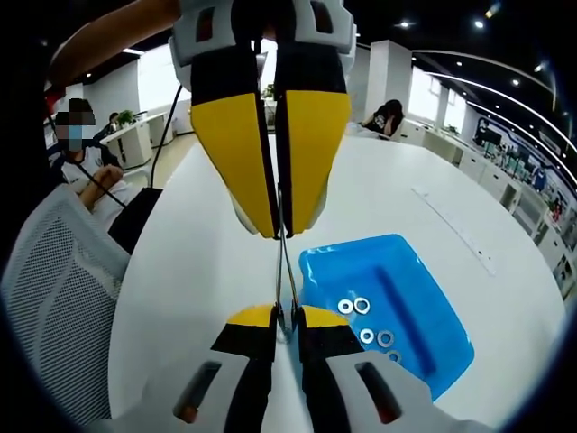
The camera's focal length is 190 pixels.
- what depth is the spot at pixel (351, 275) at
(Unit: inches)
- 7.9 in
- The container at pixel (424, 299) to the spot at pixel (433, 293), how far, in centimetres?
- 1.4 cm
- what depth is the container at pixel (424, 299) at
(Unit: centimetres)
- 14.3 cm
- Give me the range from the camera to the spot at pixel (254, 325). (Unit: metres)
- 0.079 m
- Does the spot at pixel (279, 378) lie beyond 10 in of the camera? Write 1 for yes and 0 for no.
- 0
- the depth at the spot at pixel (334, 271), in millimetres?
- 190 mm
